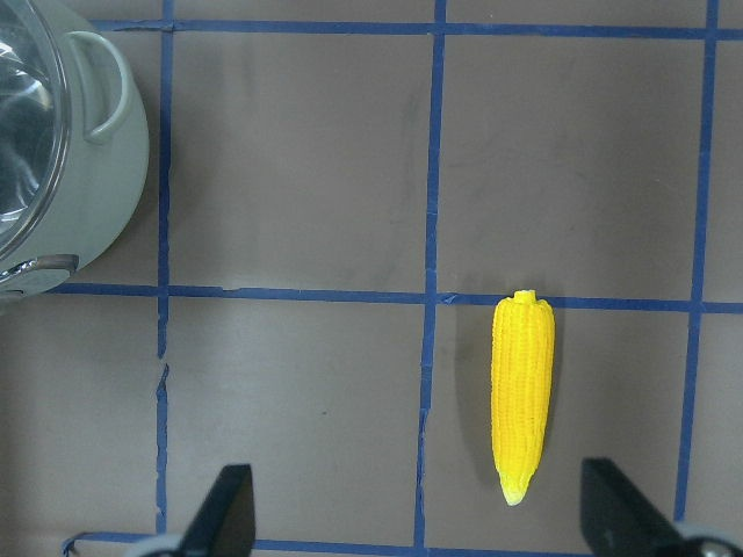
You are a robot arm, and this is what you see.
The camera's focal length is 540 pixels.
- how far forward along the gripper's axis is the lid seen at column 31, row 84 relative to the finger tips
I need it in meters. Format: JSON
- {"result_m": 0.288}
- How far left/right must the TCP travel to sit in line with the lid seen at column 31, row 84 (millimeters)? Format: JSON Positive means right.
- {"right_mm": -290}
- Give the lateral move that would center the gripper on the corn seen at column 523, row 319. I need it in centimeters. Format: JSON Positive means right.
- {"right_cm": 10.8}
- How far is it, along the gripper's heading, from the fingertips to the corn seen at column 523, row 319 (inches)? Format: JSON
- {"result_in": 11.2}
